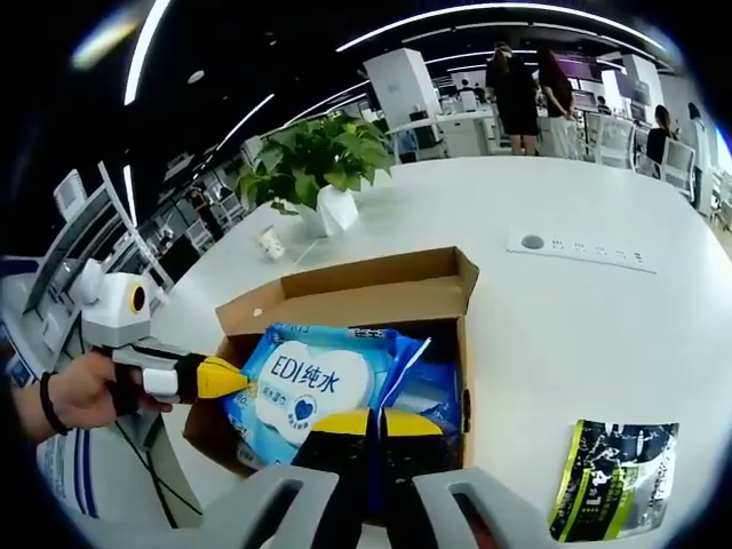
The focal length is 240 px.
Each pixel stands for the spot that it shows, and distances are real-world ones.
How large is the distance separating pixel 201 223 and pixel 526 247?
5.472m

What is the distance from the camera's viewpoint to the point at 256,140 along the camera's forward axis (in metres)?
4.533

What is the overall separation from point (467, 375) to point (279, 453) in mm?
133

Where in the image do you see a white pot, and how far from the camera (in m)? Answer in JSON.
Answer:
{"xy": [337, 211], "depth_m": 0.561}

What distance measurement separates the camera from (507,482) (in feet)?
0.453

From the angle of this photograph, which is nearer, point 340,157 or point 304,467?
point 304,467

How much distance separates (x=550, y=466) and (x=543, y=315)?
0.578 feet

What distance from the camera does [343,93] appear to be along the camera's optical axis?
13.924 feet

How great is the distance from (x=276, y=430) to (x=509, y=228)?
45.2 cm

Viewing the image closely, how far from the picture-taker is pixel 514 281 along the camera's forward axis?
0.295 m

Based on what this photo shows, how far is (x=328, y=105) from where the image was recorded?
4.503 meters

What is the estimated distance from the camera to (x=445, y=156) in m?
3.480

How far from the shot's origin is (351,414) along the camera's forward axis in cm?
9.6

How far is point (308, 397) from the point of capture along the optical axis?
141mm

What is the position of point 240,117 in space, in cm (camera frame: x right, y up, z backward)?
(-310.2, 409.9, -378.8)

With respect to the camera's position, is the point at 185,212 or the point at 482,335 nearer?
the point at 482,335

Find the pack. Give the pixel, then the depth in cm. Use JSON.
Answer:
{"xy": [320, 383], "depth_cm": 14.5}

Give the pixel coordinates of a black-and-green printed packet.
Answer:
(612,475)

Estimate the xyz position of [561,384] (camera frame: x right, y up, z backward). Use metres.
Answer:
(0.186, -0.090, -0.178)
